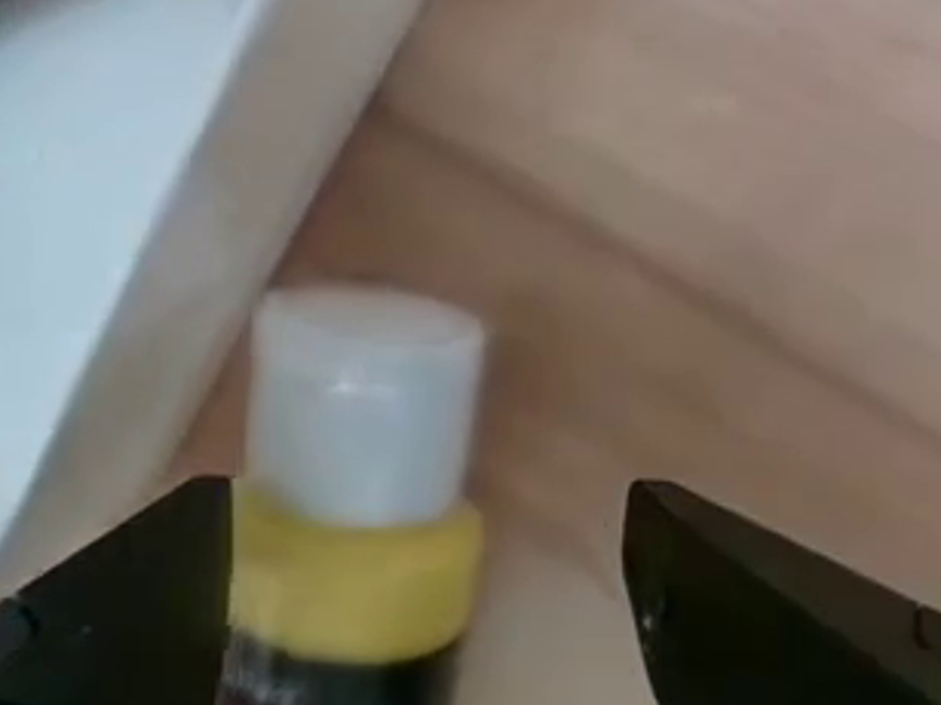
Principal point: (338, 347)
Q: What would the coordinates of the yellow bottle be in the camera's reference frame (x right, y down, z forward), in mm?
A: (2, 18, 110)
